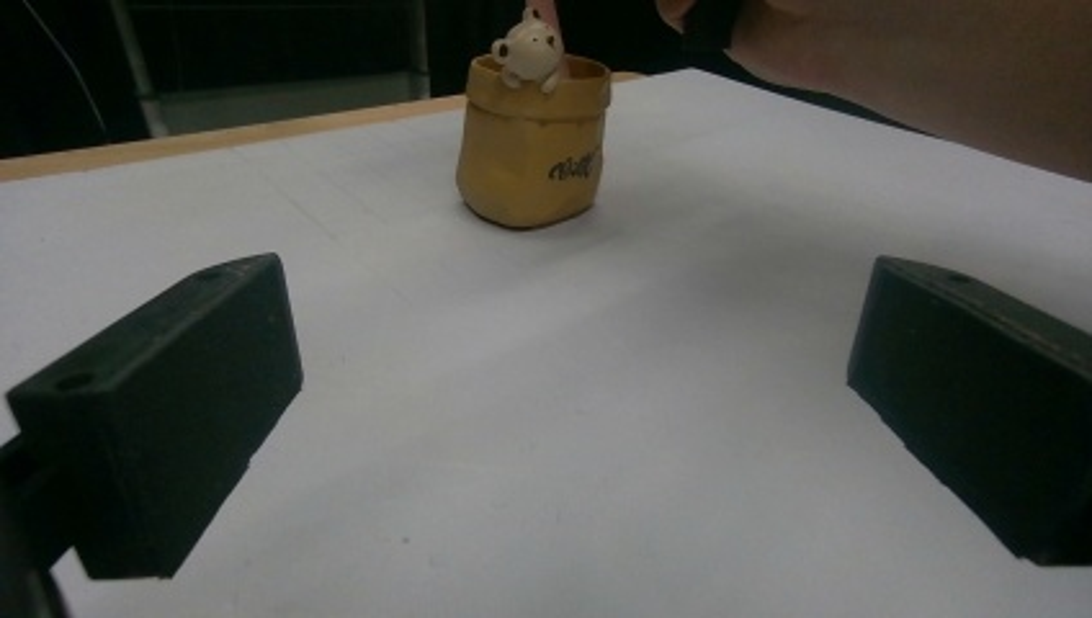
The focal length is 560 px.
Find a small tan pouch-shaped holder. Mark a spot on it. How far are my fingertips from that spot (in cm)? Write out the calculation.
Where the fingertips would meet: at (571, 285), depth: about 10.8 cm
Small tan pouch-shaped holder: at (529, 173), depth: about 29.2 cm
Forward = object depth - fingertip depth = 29.2 - 10.8 = 18.4 cm
Right of the fingertips: about -1.4 cm
Down from the fingertips: about -6.6 cm
Total distance = sqrt(forward^2 + right^2 + down^2) = sqrt(18.4^2 + (-1.4)^2 + (-6.6)^2) = 19.6 cm
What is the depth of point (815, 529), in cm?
16.8
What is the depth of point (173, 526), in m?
0.06
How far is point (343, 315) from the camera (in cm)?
23.6
